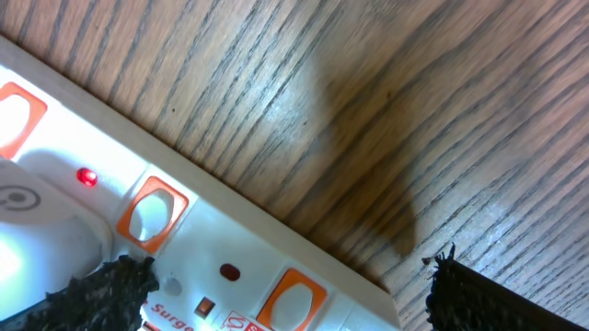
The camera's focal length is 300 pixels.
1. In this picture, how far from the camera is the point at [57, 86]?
10 cm.
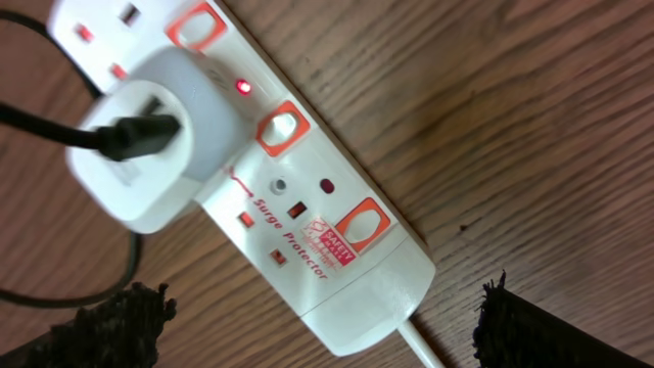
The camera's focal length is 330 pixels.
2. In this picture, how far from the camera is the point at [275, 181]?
15 cm.
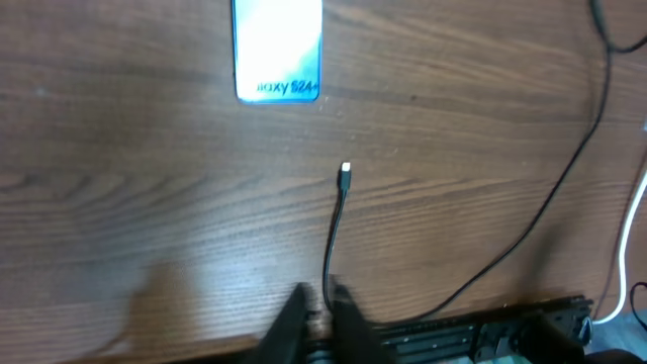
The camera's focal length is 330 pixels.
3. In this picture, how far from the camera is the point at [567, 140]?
44 cm.
